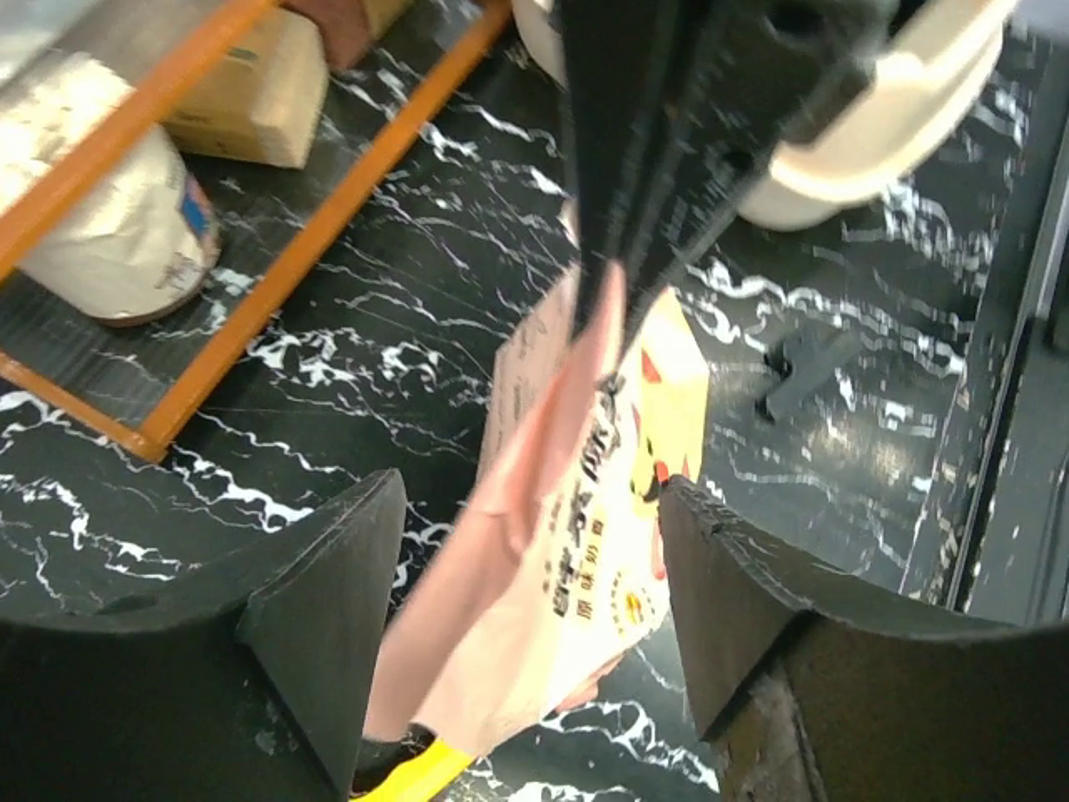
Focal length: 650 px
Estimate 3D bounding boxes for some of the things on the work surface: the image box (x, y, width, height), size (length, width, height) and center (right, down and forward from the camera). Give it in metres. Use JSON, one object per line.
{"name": "black plastic part", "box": [758, 324, 106, 99], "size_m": [0.102, 0.043, 0.016], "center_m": [0.202, -0.029, 0.482]}

